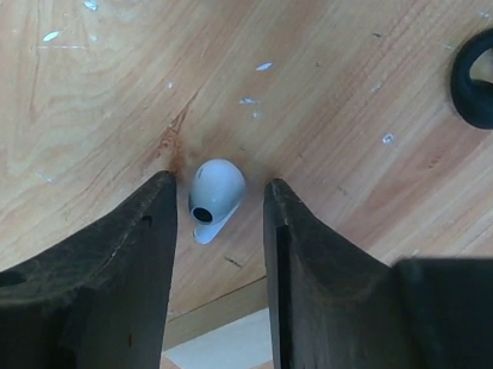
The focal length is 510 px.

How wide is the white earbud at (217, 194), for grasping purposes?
1.5 centimetres
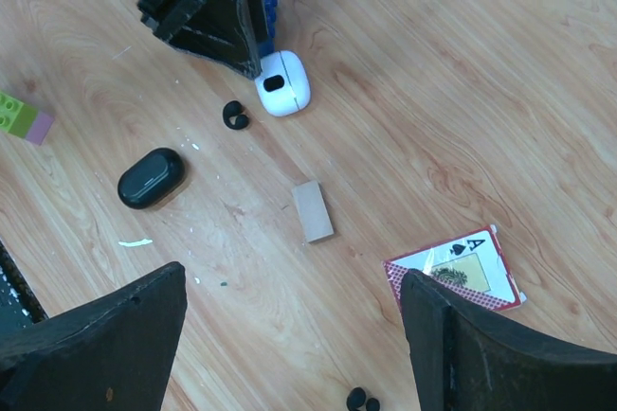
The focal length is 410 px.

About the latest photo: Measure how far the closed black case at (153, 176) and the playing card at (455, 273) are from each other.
27.0 centimetres
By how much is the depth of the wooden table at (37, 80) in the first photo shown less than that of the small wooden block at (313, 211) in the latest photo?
21.4 centimetres
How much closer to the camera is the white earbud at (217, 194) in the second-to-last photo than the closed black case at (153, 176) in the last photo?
21.9 centimetres
